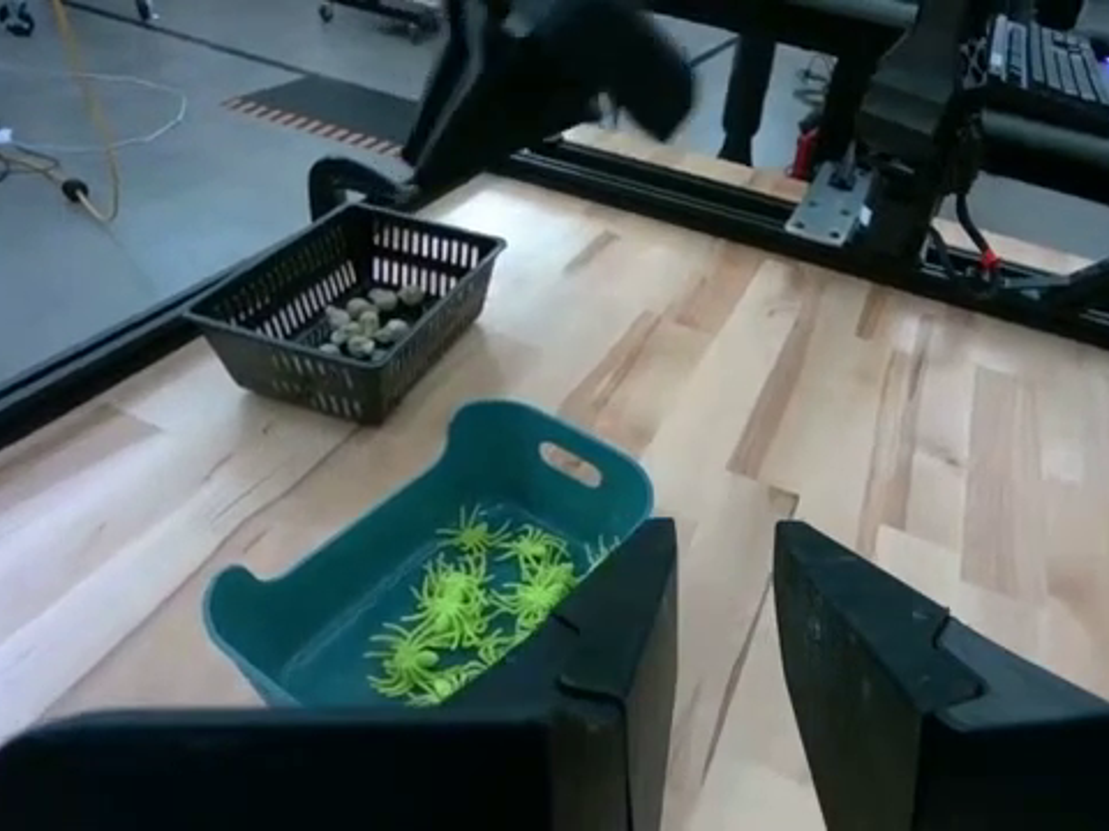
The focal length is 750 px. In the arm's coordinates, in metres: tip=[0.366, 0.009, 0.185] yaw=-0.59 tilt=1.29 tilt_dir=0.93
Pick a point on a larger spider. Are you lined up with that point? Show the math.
Larger spider: at (472, 538)
Going straight down, the gripper lands: below the image
Gap right in the image ≈ -0.069 m
Gap up in the image ≈ 0.163 m
Image right, in the arm's axes = (cos(yaw), sin(yaw)) = (cos(-0.59), sin(-0.59)) = (0.831, -0.556)
Image up, in the arm's axes = (-sin(yaw), cos(yaw)) = (0.556, 0.831)
Move = gap right × image right + gap up × image up = -0.069 × (0.831, -0.556) + 0.163 × (0.556, 0.831) = (0.033, 0.174) m
Goal = tip + move = (0.366, 0.009) + (0.033, 0.174) = (0.399, 0.183) m
Distance to move = √(0.033² + 0.174²) = 0.177 m
Lined up (within 0.02 m)? 0.177 ≥ 0.02, so no
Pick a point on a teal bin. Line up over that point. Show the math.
Teal bin: at (296, 622)
Going straight down, the gripper lands: below the image
Gap right in the image ≈ -0.123 m
Gap up in the image ≈ 0.104 m
Image right, in the arm's axes = (cos(yaw), sin(yaw)) = (cos(-0.59), sin(-0.59)) = (0.831, -0.556)
Image up, in the arm's axes = (-sin(yaw), cos(yaw)) = (0.556, 0.831)
Move = gap right × image right + gap up × image up = -0.123 × (0.831, -0.556) + 0.104 × (0.556, 0.831) = (-0.044, 0.155) m
Goal = tip + move = (0.366, 0.009) + (-0.044, 0.155) = (0.322, 0.164) m
Distance to move = √((-0.044)² + 0.155²) = 0.161 m
Lined up before moving (within 0.02 m)? 0.161 ≥ 0.02, so no
